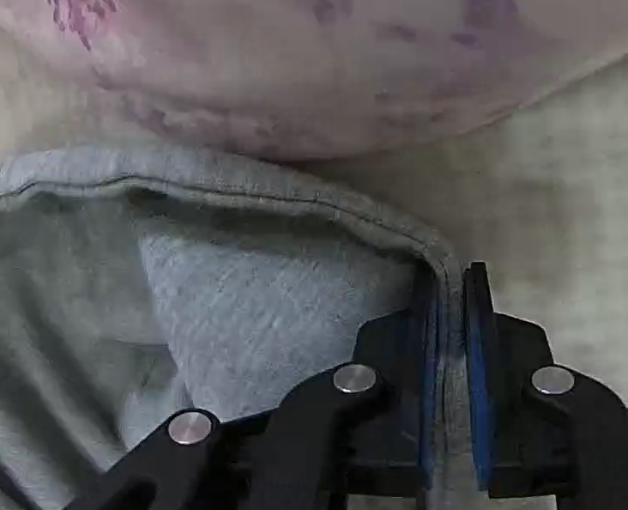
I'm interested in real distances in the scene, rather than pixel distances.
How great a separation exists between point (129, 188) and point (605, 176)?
0.358ft

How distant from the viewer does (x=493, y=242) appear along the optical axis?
0.123 m

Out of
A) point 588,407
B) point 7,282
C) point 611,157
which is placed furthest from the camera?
point 7,282

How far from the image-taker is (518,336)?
94mm

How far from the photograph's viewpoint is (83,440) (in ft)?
0.619

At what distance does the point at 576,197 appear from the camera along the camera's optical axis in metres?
0.110

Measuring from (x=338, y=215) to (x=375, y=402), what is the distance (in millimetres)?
40

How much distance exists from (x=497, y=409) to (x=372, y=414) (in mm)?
20

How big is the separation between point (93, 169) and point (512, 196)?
0.100 m

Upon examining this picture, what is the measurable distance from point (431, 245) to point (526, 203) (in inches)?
1.10

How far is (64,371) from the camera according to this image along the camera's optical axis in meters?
0.181

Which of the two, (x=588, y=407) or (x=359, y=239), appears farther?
(x=359, y=239)

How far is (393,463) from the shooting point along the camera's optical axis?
0.074m

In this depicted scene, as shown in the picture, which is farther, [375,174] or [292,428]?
[375,174]

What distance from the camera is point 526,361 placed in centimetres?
8.8

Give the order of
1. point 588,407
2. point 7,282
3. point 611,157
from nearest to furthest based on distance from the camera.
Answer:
point 588,407 → point 611,157 → point 7,282

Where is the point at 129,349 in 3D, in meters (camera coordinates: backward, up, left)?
(-0.170, -0.033, 0.063)

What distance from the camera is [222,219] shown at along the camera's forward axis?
115 millimetres

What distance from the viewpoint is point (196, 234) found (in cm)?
11.7

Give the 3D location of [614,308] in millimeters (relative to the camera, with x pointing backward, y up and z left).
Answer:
(-114, -16, -72)

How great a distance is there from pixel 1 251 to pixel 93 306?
0.130ft

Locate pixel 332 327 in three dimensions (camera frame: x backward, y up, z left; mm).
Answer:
(-112, -15, -4)

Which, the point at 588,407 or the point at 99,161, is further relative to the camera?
the point at 99,161
